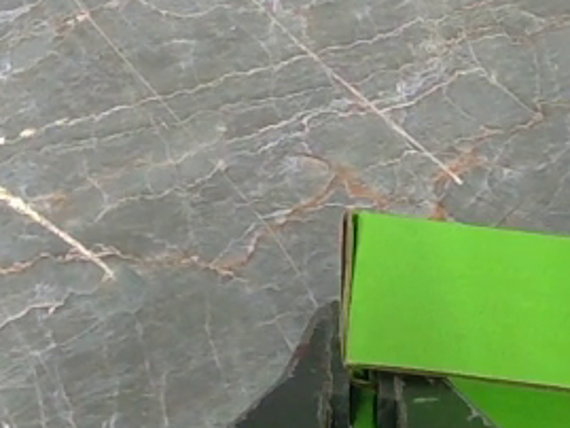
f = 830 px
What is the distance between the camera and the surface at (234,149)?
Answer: about 218 millimetres
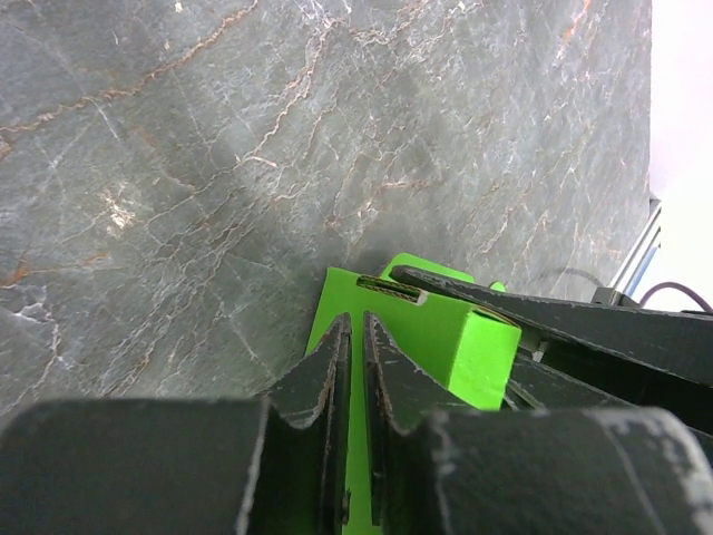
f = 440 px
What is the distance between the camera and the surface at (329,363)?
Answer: about 99 millimetres
